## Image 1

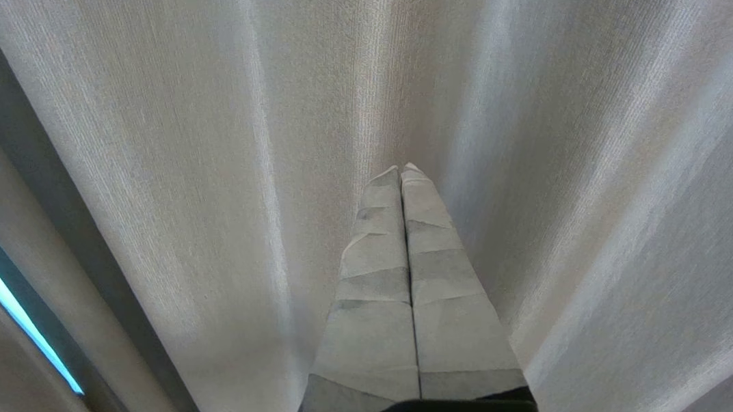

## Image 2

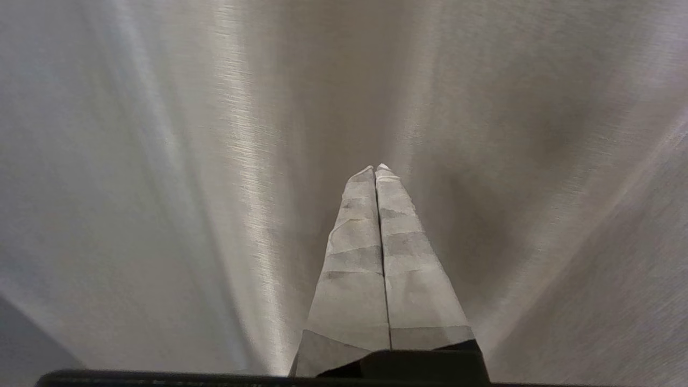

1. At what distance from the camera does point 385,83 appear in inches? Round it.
6 inches
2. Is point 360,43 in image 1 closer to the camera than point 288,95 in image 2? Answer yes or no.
No
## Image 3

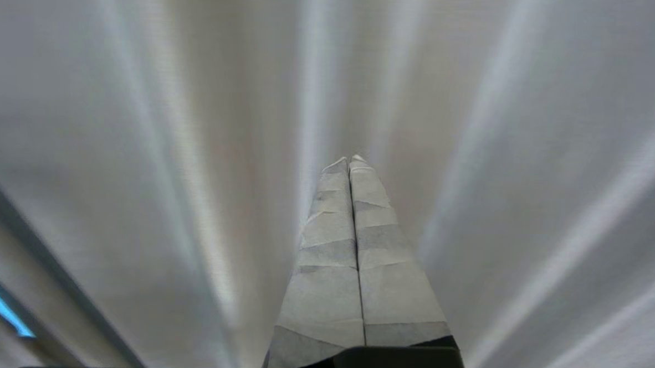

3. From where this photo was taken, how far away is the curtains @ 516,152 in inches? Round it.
11 inches
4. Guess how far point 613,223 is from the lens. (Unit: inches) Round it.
12 inches
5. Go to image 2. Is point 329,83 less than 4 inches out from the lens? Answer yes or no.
No
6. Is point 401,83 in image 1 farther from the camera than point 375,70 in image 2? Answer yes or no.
Yes
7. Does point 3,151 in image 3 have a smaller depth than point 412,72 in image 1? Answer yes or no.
No
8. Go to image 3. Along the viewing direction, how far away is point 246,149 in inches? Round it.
11 inches
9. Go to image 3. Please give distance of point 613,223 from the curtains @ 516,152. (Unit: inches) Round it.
5 inches
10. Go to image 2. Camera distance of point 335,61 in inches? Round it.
6 inches
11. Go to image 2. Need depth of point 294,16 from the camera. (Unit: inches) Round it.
5 inches
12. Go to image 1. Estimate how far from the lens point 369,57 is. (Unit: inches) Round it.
9 inches
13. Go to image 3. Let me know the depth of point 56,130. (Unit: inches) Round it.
10 inches
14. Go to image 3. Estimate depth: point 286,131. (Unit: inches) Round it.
10 inches
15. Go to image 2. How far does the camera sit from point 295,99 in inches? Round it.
6 inches
